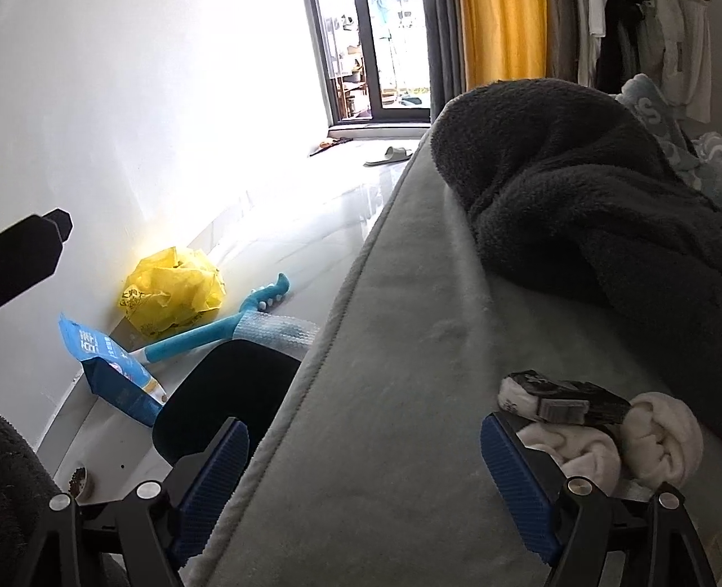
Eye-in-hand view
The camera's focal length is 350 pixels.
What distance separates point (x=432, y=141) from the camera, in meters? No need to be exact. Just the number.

0.36

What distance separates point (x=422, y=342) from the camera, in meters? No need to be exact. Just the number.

0.25

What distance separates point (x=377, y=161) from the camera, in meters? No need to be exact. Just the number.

1.69

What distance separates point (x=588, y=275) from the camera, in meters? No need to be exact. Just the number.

0.25

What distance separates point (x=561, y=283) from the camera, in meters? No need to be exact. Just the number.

0.27

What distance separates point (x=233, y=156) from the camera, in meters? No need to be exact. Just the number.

1.36

